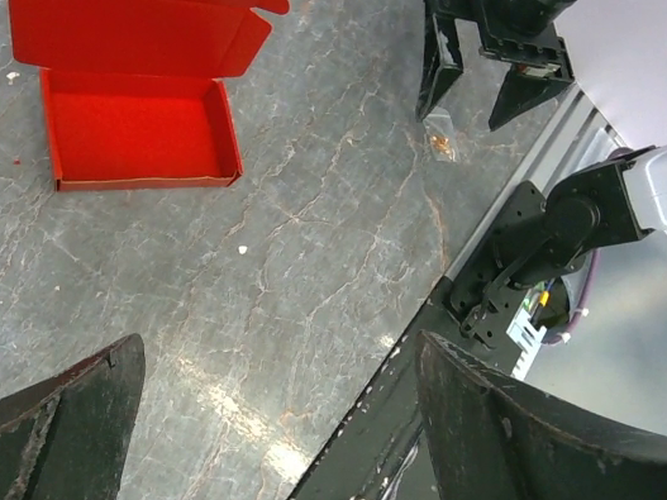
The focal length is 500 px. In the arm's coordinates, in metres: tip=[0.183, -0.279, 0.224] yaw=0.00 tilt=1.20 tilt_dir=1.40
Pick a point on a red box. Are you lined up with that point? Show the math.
Red box: at (132, 52)
Spot straight below the gripper: (157, 396)
Error right in the image ≈ -0.042 m
Error up in the image ≈ 0.221 m
Image right, in the arm's axes = (cos(yaw), sin(yaw)) = (cos(0.00), sin(0.00)) = (1.000, 0.000)
Image up, in the arm's axes = (-sin(yaw), cos(yaw)) = (0.000, 1.000)
Move = error right * image right + error up * image up = -0.042 * (1.000, 0.000) + 0.221 * (0.000, 1.000) = (-0.042, 0.221) m
New position = tip + move = (0.183, -0.279) + (-0.042, 0.221) = (0.141, -0.058) m
Distance to move = sqrt((-0.042)^2 + 0.221^2) = 0.225 m
Lined up (within 0.02 m)? 0.225 >= 0.02, so no
